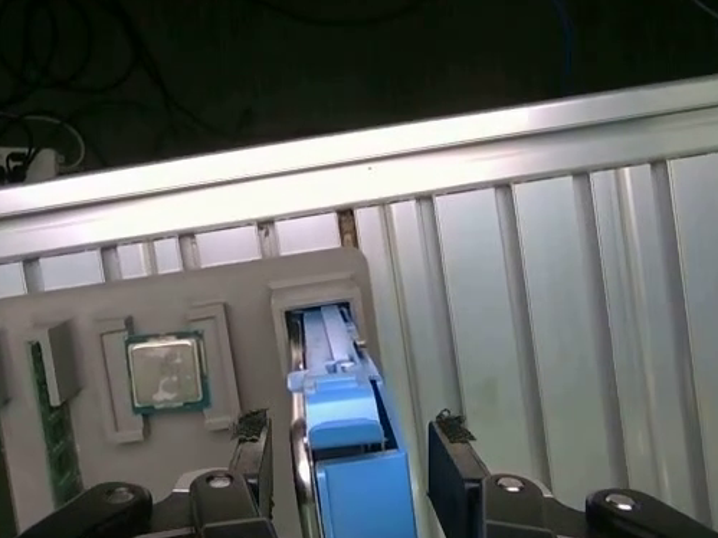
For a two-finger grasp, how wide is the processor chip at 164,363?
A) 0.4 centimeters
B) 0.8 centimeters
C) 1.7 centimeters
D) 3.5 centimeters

D) 3.5 centimeters

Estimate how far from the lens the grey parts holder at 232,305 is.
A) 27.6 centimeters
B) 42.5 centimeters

A) 27.6 centimeters

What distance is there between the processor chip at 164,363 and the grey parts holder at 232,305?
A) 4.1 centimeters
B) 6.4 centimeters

A) 4.1 centimeters

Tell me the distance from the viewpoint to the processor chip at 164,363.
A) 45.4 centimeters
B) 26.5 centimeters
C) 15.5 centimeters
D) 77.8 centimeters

B) 26.5 centimeters

